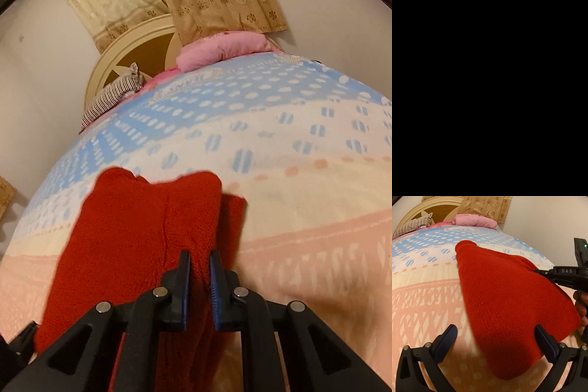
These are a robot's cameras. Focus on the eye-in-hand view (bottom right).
Query: Camera distance of the pink pillow seen at (x=474, y=223)?
(A) 1197 mm
(B) 841 mm
Result: B
Query: What's the range from the camera to the red knit garment seen at (x=509, y=294)?
(A) 219 mm
(B) 121 mm
Result: B
Query: From where this photo was taken, how far away is point (x=493, y=299)?
(A) 113 mm
(B) 188 mm
Result: A
Query: Give the depth of point (x=461, y=275) relative to the camera.
(A) 239 mm
(B) 92 mm
(C) 57 mm
(D) 148 mm
Result: D
Query: What's the spatial distance between the red knit garment seen at (x=509, y=294) and the pink pillow seen at (x=474, y=223)?
(A) 2354 mm
(B) 1128 mm
(C) 4914 mm
Result: B
Query: Can you tell how far point (x=476, y=285) is from the camera?
(A) 126 mm
(B) 69 mm
Result: A
